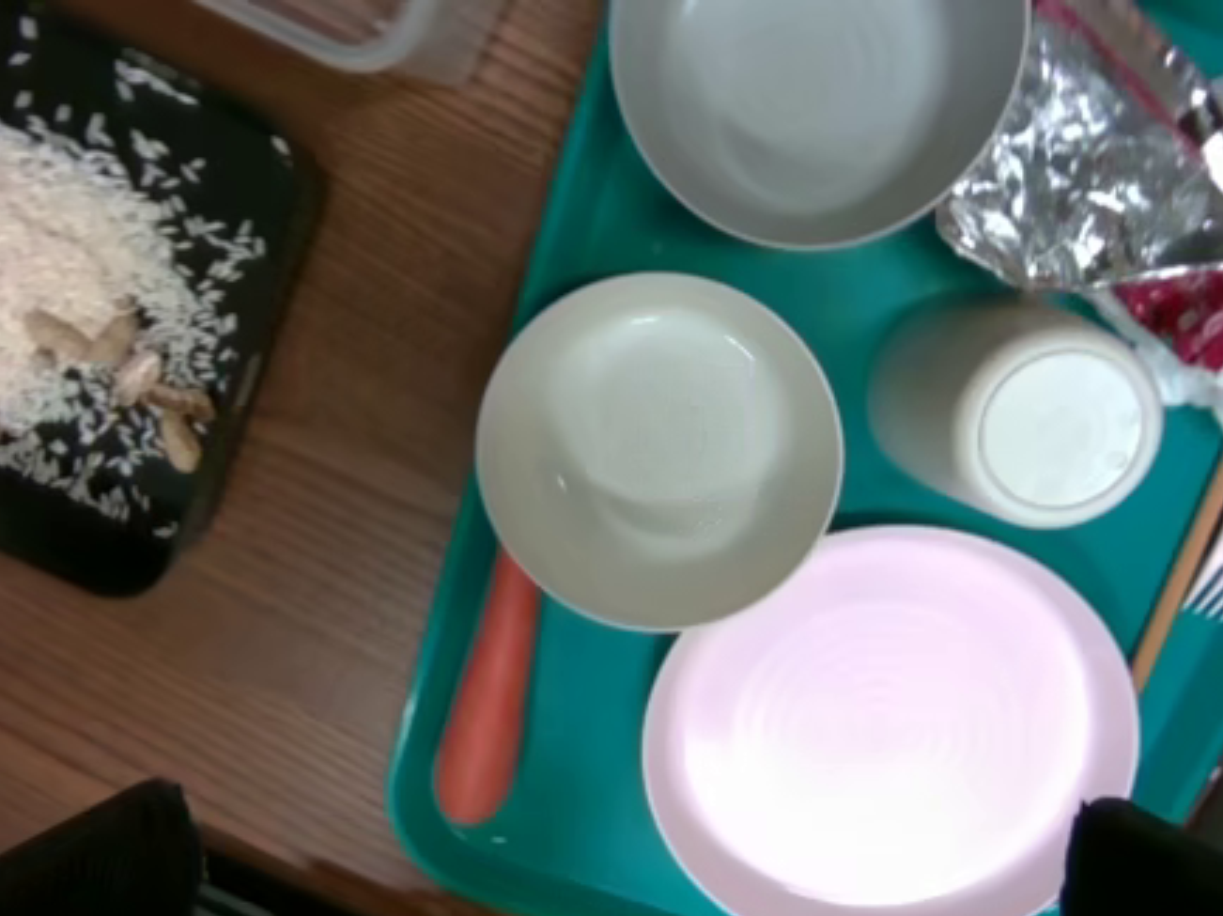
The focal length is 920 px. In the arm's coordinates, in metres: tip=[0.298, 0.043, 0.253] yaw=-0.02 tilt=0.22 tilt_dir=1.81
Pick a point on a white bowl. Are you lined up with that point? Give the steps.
White bowl: at (660, 441)
Spot straight below the gripper: (671, 441)
Gap right in the image ≈ -0.004 m
Gap up in the image ≈ 0.000 m
Image right, in the arm's axes = (cos(yaw), sin(yaw)) = (cos(-0.02), sin(-0.02)) = (1.000, -0.020)
Image up, in the arm's axes = (-sin(yaw), cos(yaw)) = (0.020, 1.000)
Move = gap right · image right + gap up · image up = -0.004 · (1.000, -0.020) + 0.000 · (0.020, 1.000) = (-0.004, 0.000) m
New position = tip + move = (0.298, 0.043) + (-0.004, 0.000) = (0.294, 0.043) m
Distance to move = √((-0.004)² + 0.000²) = 0.004 m
Lined up (within 0.02 m)? 0.004 < 0.02, so yes
